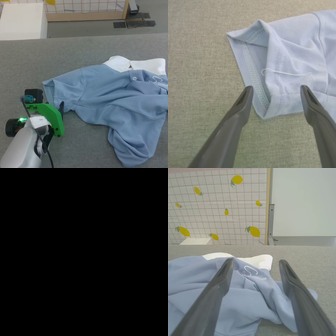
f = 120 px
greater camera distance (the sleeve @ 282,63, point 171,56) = point 171,56
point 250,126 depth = 125 millimeters
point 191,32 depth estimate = 160 millimeters
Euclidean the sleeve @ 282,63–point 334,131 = 81 millimeters
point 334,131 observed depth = 58 millimeters
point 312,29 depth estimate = 150 millimeters
